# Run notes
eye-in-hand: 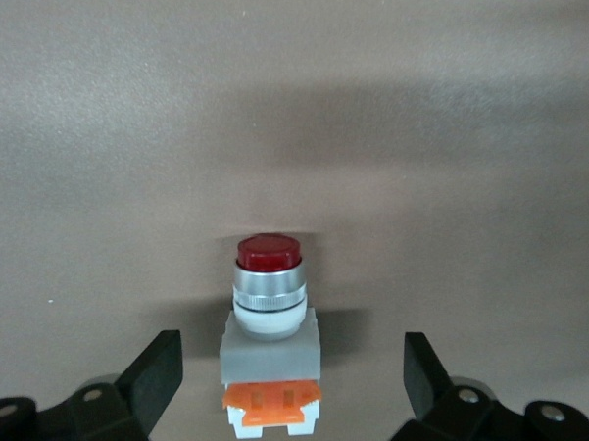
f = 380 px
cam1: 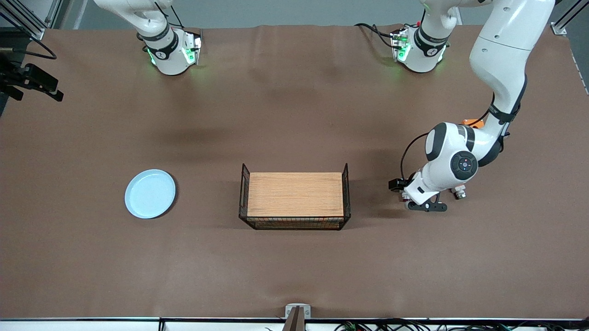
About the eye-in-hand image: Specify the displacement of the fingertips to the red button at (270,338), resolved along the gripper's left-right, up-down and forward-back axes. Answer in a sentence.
The hand-frame displacement from the fingertips to the red button at (270,338) is 0.7 centimeters left, 1.7 centimeters up and 2.4 centimeters back.
